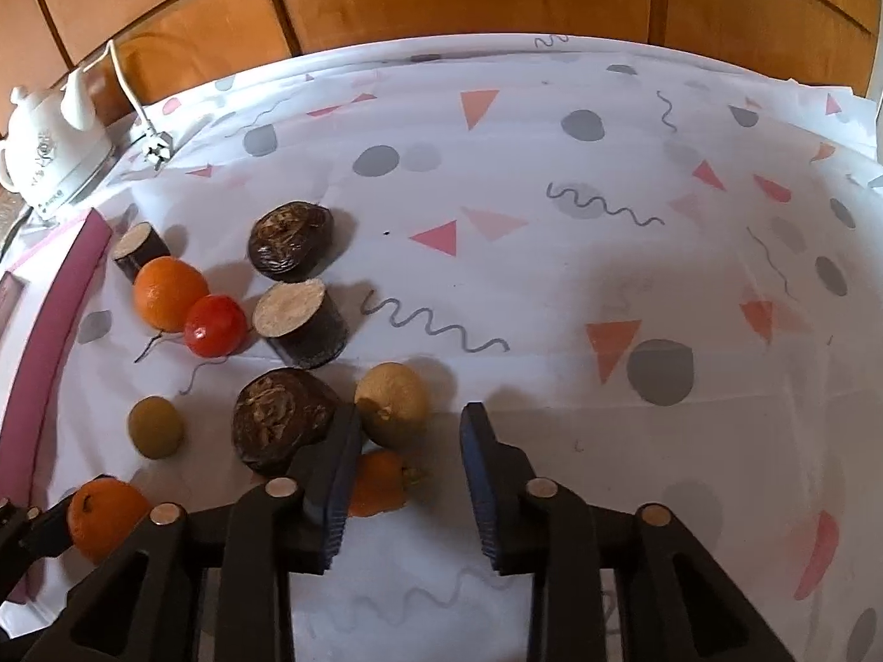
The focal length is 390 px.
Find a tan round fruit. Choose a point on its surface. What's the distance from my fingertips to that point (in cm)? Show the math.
Where the fingertips would meet: pixel (413, 416), depth ≈ 12.9 cm
Tan round fruit: pixel (392, 399), depth ≈ 11.8 cm
Ahead = object depth - fingertip depth = 11.8 - 12.9 = -1.1 cm
Right of the fingertips ≈ -0.7 cm
Down from the fingertips ≈ -0.9 cm
Distance = √(ahead² + right² + down²) = √((-1.1)² + (-0.7)² + (-0.9)²) = 1.6 cm
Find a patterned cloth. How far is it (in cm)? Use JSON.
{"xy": [667, 262], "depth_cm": 16.0}
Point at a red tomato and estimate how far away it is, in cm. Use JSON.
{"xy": [215, 322], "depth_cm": 15.7}
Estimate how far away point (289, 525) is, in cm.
7.0
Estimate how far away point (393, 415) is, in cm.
11.8
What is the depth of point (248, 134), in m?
0.265
